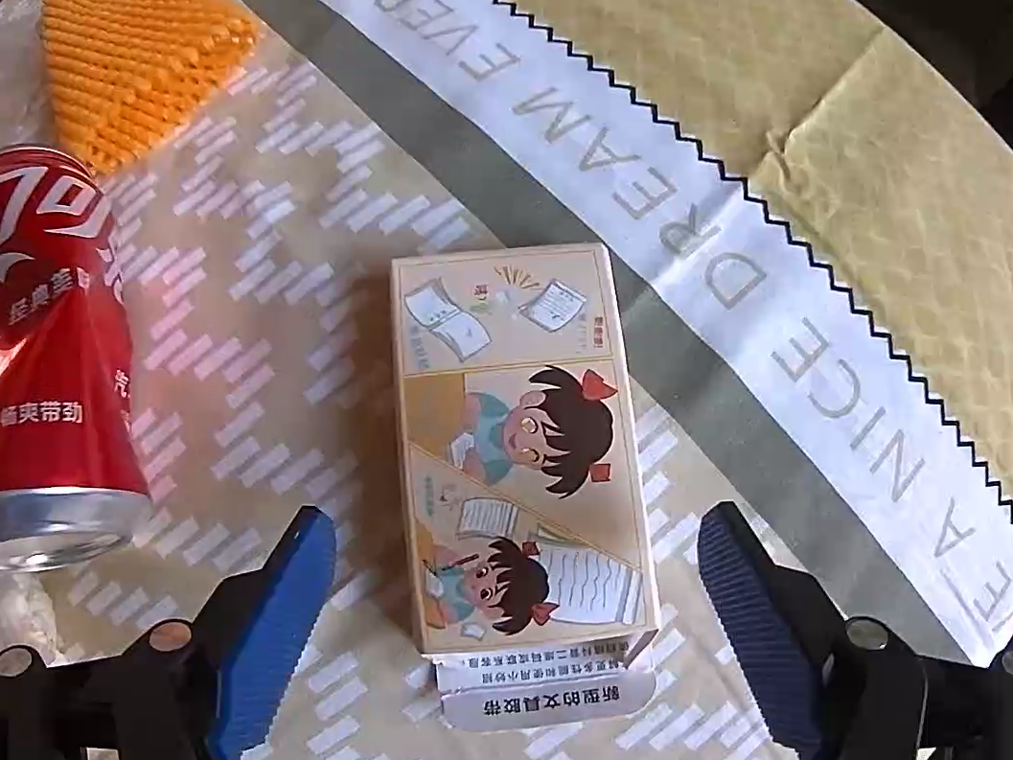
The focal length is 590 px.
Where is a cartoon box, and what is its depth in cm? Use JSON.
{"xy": [522, 487], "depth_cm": 13.3}
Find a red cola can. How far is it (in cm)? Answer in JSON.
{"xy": [37, 482], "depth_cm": 9.1}
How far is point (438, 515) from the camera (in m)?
0.131
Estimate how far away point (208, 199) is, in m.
0.169
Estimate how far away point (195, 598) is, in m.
0.136
